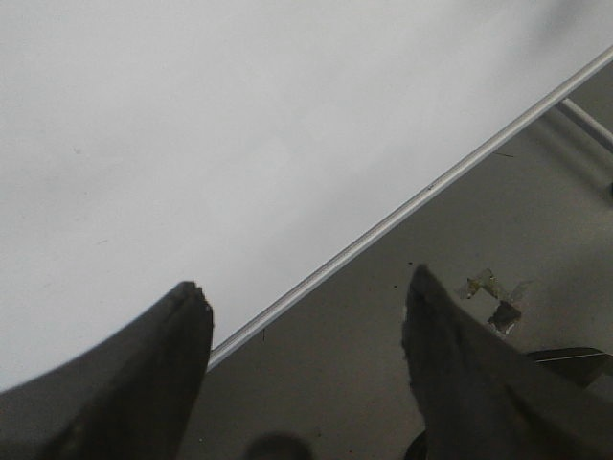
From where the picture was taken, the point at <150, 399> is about 8.5 cm away.
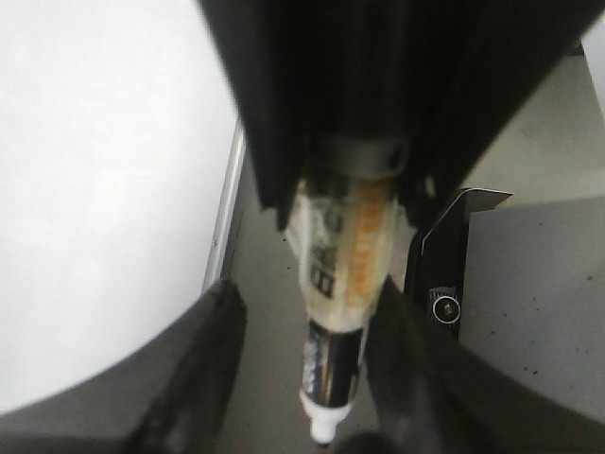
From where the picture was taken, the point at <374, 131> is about 6.9 cm away.
